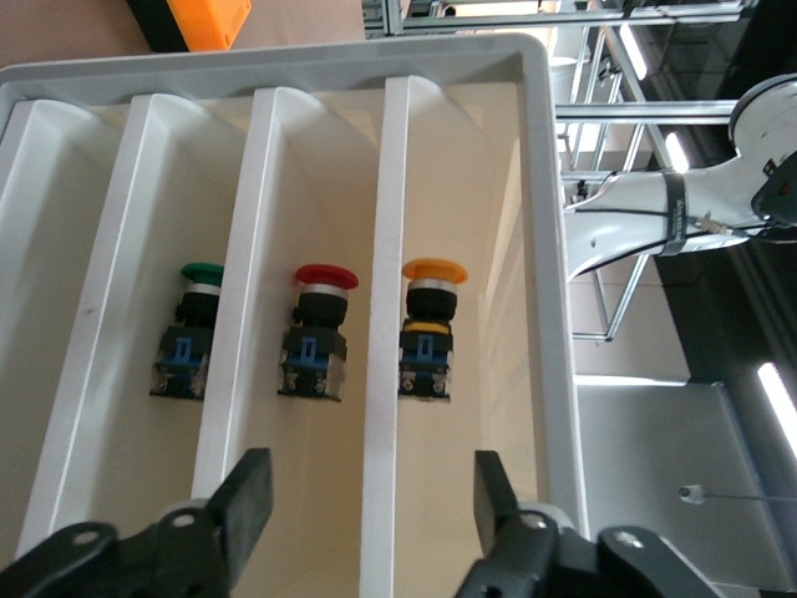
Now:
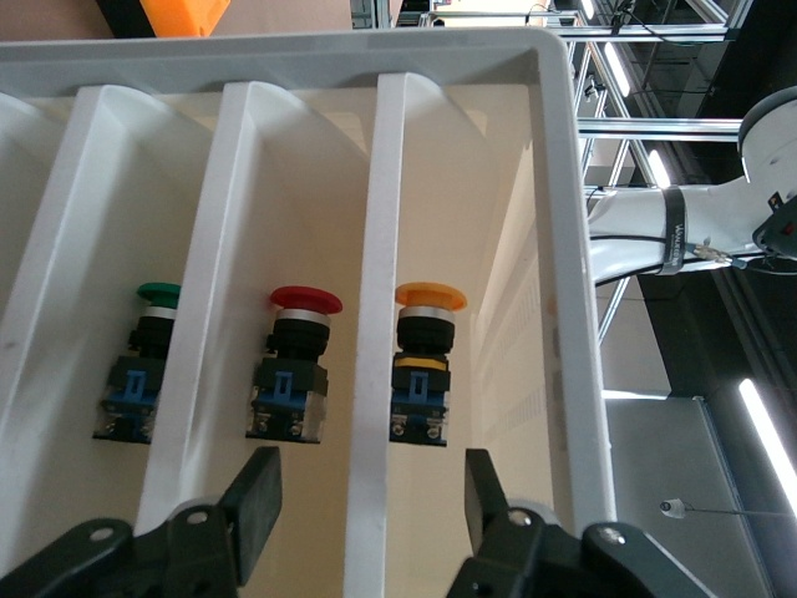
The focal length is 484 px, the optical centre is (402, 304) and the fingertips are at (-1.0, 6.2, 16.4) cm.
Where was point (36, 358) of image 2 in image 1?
[107, 326]
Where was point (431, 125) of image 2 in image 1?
[433, 120]
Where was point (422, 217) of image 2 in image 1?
[429, 202]
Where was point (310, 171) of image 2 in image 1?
[328, 163]
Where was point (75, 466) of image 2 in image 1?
[137, 417]
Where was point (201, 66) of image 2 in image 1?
[233, 75]
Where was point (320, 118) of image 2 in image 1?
[336, 117]
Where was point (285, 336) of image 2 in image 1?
[309, 308]
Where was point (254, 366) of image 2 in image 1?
[283, 334]
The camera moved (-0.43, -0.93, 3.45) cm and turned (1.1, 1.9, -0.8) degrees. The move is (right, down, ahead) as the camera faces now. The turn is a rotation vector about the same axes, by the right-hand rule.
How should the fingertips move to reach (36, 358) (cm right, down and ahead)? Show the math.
Same point in image 1: (107, 326)
Lens distortion: small
With the camera's turn undone = (107, 326) rotated by (-1.1, -1.9, 0.8) degrees = (84, 332)
Parallax in x = 84 - 36 = 48 px
Pixels from centre = 84 - 402 = -318 px
Depth = (focal length × move right - pixels from centre × move ahead) / parallax = (484 × (-0.43) - (-318) × 3.45) / 48 = (-208.12 - (-1097.1)) / 48 = 888.98 / 48 = 18.5 cm
Right of the camera = (x - centre x) × depth / focal length = (36 - 402) × 18.5 / 484 = -14.0 cm
Down from the camera = (y - centre y) × depth / focal length = (358 - 304) × 18.5 / 484 = 2.1 cm
From the fingertips = (right, down, depth) - fingertips = (-14.0, 2.1, 18.5) - (-1.0, 6.2, 16.4) = (-13.0, -4.1, 2.1) cm
Between the fingers? no
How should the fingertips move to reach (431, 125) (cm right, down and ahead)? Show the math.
Same point in image 1: (433, 120)
Lens distortion: small
With the camera's turn undone = (433, 120) rotated by (-1.1, -1.9, 0.8) degrees = (419, 131)
Parallax in x = 419 - 431 = -12 px
Pixels from centre = 419 - 402 = 17 px
Depth = (focal length × move right - pixels from centre × move ahead) / parallax = (484 × (-0.43) - 17 × 3.45) / (-12) = (-208.12 - 58.65) / (-12) = -266.77 / (-12) = 22.2 cm
Right of the camera = (x - centre x) × depth / focal length = (431 - 402) × 22.2 / 484 = 1.3 cm
Down from the camera = (y - centre y) × depth / focal length = (125 - 304) × 22.2 / 484 = -8.2 cm
From the fingertips = (right, down, depth) - fingertips = (1.3, -8.2, 22.2) - (-1.0, 6.2, 16.4) = (2.3, -14.4, 5.8) cm
Between the fingers? no
